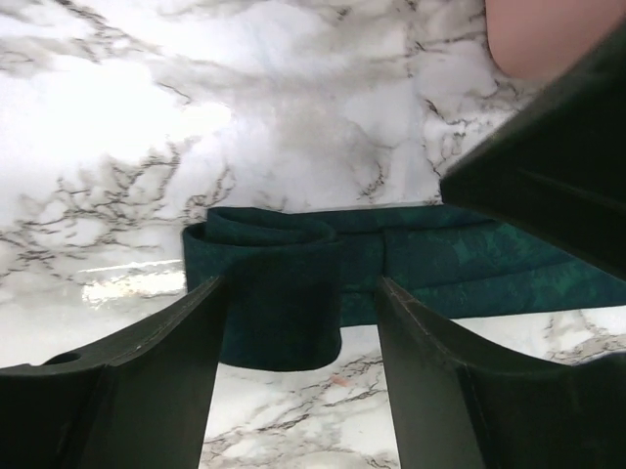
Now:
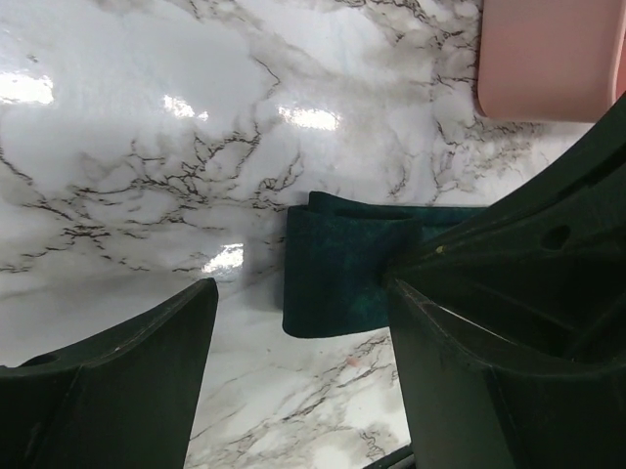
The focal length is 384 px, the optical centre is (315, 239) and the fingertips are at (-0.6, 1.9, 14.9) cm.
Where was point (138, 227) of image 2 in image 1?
[77, 249]
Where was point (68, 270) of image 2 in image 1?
[28, 286]
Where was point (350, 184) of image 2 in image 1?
[300, 190]
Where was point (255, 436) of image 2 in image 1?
[229, 441]
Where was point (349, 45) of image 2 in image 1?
[271, 41]
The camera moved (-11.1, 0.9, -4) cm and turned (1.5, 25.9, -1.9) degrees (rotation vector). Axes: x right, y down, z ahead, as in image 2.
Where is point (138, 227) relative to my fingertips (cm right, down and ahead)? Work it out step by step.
Same point in image 1: (77, 249)
Lens distortion: small
With the camera's turn undone = (77, 249) rotated by (-1.5, -25.9, 1.9) degrees = (-293, 252)
Shift in x = -293 - 138 = -431 px
Pixels from centre = -293 - 315 = -608 px
Depth = (focal length * move right - pixels from centre * move ahead) / shift = (384 * (-11.1) - (-608) * (-4)) / (-431) = (-4262.4 - 2432) / (-431) = -6694.4 / (-431) = 15.5 cm
Right of the camera = (x - centre x) * depth / focal length = (138 - 315) * 15.5 / 384 = -7.1 cm
Down from the camera = (y - centre y) * depth / focal length = (227 - 239) * 15.5 / 384 = -0.5 cm
Offset = (right, down, depth) - fingertips = (-7.1, -0.5, 15.5) - (-0.6, 1.9, 14.9) = (-6.5, -2.4, 0.6) cm
Between the fingers? no
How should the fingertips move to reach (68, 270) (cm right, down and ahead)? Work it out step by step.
Same point in image 1: (28, 286)
Lens distortion: small
With the camera's turn undone = (28, 286) rotated by (-1.5, -25.9, 1.9) degrees = (-435, 315)
Shift in x = -435 - 68 = -503 px
Pixels from centre = -435 - 315 = -750 px
Depth = (focal length * move right - pixels from centre * move ahead) / shift = (384 * (-11.1) - (-750) * (-4)) / (-503) = (-4262.4 - 3000) / (-503) = -7262.4 / (-503) = 14.4 cm
Right of the camera = (x - centre x) * depth / focal length = (68 - 315) * 14.4 / 384 = -9.3 cm
Down from the camera = (y - centre y) * depth / focal length = (270 - 239) * 14.4 / 384 = 1.2 cm
Offset = (right, down, depth) - fingertips = (-9.3, 1.2, 14.4) - (-0.6, 1.9, 14.9) = (-8.7, -0.7, -0.5) cm
Between the fingers? no
